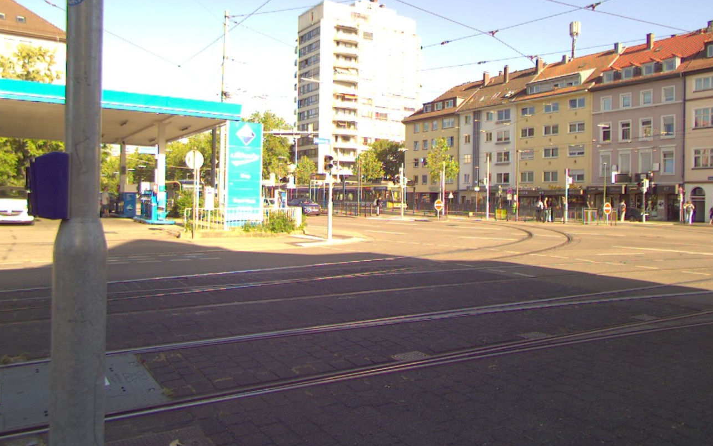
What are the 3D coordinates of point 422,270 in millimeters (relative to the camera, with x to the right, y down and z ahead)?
(1164, 825, 10089)

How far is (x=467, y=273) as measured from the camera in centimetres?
998

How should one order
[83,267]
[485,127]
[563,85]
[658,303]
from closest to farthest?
[658,303], [83,267], [563,85], [485,127]

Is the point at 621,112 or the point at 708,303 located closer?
the point at 708,303

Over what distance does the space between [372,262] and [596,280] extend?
4.04m

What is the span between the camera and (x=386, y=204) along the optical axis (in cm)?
5122

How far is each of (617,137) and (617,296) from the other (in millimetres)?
60614

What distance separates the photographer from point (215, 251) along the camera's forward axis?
13800mm

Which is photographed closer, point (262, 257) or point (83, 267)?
point (83, 267)

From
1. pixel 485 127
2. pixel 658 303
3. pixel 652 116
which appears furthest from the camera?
pixel 485 127

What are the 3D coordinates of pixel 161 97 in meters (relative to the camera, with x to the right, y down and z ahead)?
(-8.05, -4.97, 21.77)

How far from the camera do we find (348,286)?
820 cm

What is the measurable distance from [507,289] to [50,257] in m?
9.96

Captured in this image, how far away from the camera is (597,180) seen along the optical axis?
63.1 metres

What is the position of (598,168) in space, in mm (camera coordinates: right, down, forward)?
(27500, -6010, 64432)

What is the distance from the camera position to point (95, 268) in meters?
9.69

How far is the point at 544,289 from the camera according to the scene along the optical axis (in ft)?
27.7

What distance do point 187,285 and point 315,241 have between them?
369 inches

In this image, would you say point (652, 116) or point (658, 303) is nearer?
point (658, 303)

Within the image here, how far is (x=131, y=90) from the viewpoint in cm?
2110

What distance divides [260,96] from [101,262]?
22.9 meters

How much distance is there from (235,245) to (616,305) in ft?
35.2

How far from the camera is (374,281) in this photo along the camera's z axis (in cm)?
877
